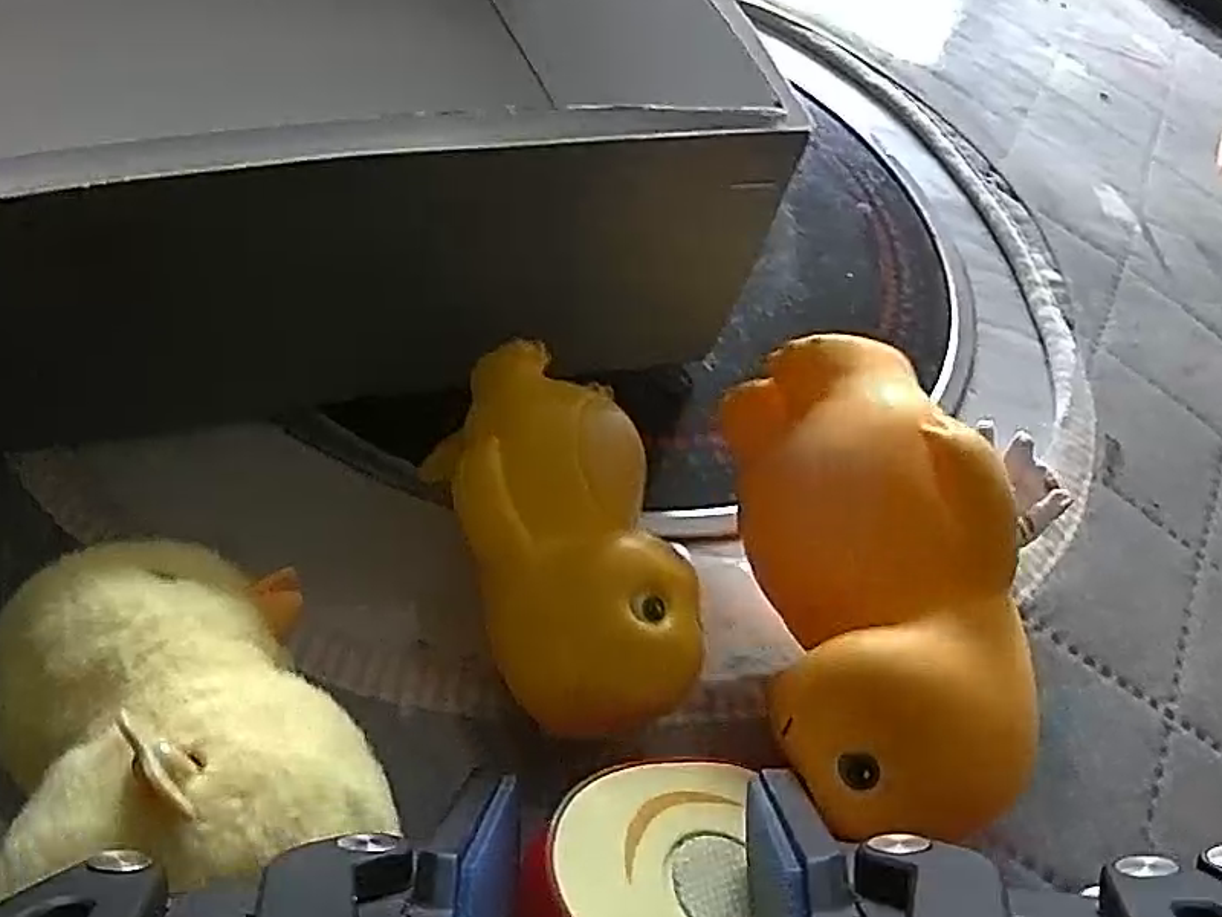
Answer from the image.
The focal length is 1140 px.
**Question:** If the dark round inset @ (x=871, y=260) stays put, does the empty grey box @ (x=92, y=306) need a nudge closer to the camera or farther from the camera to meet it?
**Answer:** Farther

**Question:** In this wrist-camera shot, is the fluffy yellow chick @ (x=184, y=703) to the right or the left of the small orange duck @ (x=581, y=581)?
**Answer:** Left

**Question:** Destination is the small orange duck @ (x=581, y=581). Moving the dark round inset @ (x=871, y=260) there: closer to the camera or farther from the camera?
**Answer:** Closer

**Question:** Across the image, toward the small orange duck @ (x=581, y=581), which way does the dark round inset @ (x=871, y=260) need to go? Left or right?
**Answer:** Left

